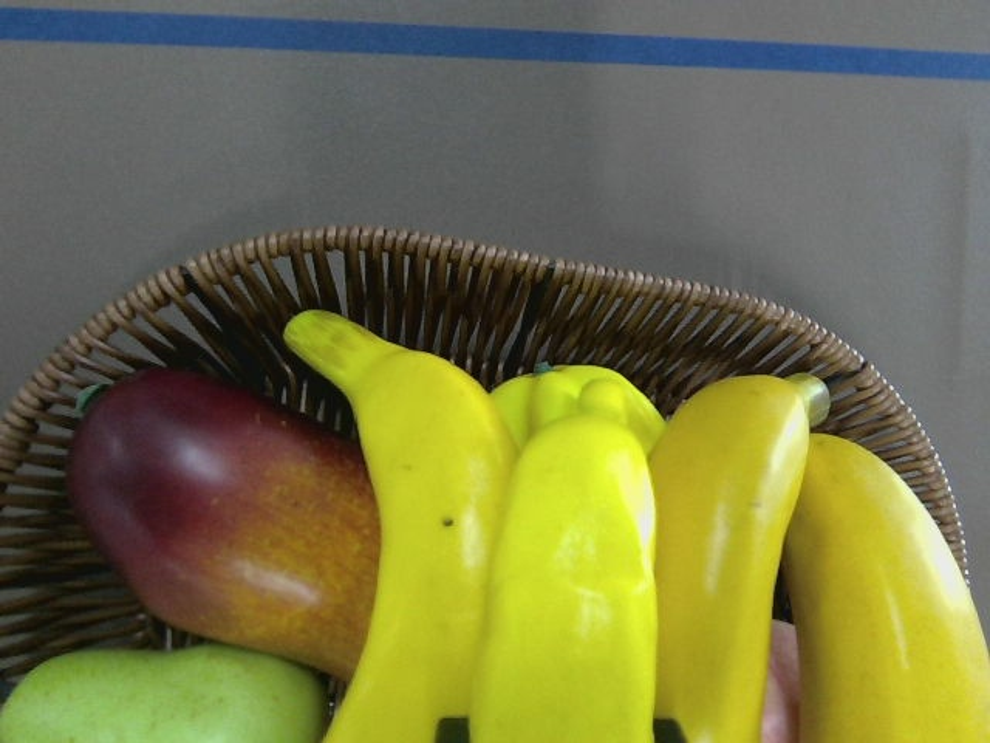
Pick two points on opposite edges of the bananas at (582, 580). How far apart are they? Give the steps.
Physical span ≈ 3.2 cm
Opposite edges: (491, 578), (654, 583)
Span in the image = √((654 − 491)² + (583 − 578)²) = 163 px
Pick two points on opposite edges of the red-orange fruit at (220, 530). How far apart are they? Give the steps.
Physical span ≈ 6.3 cm
Opposite edges: (188, 632), (263, 399)
Span in the image = √((263 − 188)² + (632 − 399)²) = 245 px
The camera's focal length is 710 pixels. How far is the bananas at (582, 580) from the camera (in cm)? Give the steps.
Depth = focal length × physical span / span in the image = 710 × 3.2 / 163 = 13.9 cm
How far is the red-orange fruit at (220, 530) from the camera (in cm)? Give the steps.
Depth = focal length × physical span / span in the image = 710 × 6.3 / 245 = 18.3 cm
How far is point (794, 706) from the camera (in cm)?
17.7
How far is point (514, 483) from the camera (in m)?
0.15
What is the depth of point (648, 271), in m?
0.26
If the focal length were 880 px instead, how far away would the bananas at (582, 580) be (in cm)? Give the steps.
Depth = focal length × physical span / span in the image = 880 × 3.2 / 163 = 17.3 cm
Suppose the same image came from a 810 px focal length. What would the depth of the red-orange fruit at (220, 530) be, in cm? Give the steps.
Depth = focal length × physical span / span in the image = 810 × 6.3 / 245 = 20.8 cm
